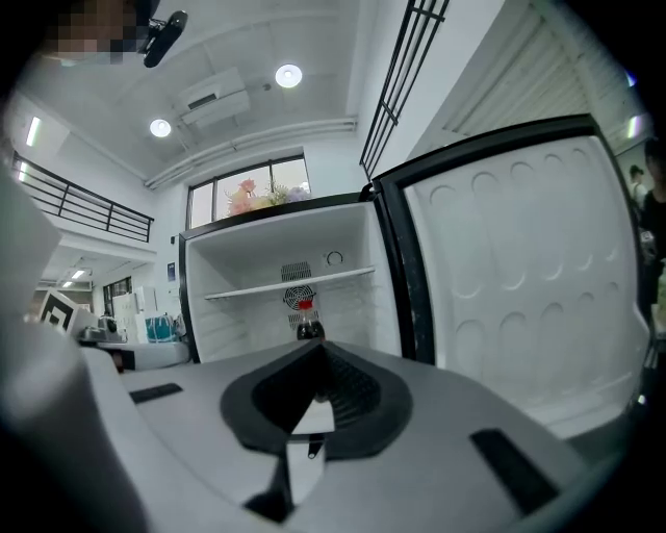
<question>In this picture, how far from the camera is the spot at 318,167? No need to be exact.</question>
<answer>I'd estimate 11 feet.</answer>
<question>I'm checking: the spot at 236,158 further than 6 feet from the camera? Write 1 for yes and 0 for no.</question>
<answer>1</answer>
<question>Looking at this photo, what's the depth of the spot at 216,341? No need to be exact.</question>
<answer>1 foot from the camera.</answer>
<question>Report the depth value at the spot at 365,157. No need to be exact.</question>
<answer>Maybe 11 feet.</answer>
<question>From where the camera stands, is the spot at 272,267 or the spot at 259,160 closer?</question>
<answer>The spot at 272,267, it seems.</answer>
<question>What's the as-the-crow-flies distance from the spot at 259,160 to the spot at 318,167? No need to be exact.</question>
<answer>6 feet or so.</answer>
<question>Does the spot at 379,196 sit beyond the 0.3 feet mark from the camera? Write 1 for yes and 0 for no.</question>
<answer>1</answer>
